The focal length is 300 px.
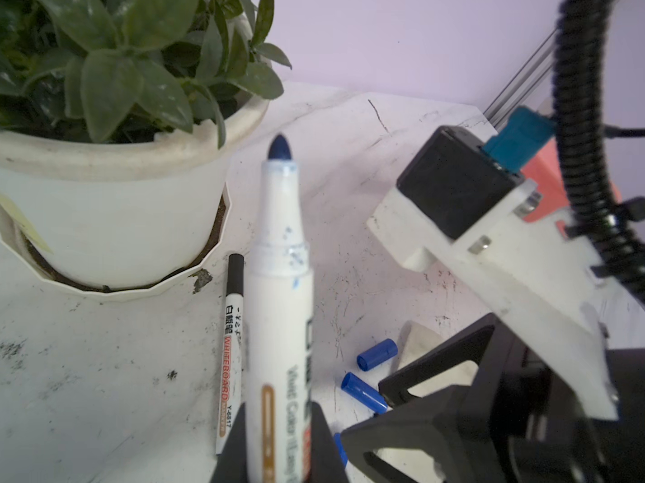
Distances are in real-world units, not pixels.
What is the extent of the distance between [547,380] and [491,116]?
0.677 m

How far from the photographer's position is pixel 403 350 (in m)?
0.279

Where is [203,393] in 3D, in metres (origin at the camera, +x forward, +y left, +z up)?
(0.195, 0.081, -0.096)

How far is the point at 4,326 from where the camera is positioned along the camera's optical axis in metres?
0.165

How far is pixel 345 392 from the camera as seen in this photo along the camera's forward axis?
0.237 meters

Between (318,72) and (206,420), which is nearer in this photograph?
(206,420)

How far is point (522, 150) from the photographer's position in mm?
109

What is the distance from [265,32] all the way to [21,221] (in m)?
0.153

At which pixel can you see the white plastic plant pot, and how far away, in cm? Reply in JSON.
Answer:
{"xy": [91, 160], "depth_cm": 9.3}

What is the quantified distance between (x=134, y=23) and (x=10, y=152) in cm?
5.8

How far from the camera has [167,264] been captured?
19.9 centimetres

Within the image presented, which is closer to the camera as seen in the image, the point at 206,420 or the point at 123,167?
the point at 123,167

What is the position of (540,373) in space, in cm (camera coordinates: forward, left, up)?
(11.0, -7.0, -4.1)

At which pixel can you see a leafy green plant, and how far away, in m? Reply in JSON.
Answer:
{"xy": [82, 42], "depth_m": 0.071}

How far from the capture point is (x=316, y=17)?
1.291 feet

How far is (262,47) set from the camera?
0.151m

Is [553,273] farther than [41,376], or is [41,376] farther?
[41,376]

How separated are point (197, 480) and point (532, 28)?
723 mm

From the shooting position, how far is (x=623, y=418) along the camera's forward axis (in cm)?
9.7
